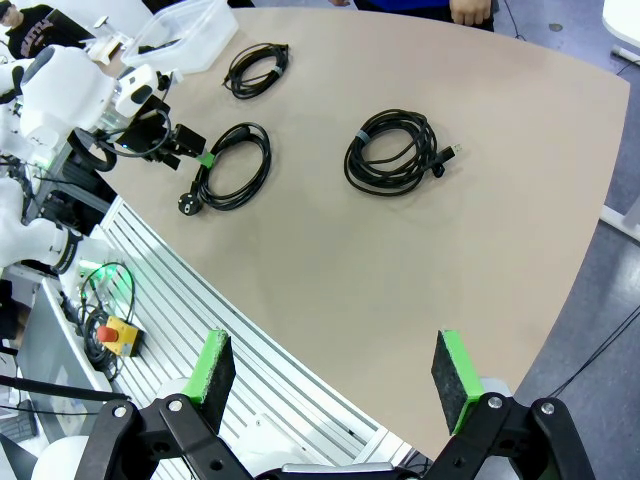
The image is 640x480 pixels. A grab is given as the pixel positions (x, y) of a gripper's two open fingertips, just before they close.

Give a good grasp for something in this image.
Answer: [[396, 143], [417, 109]]

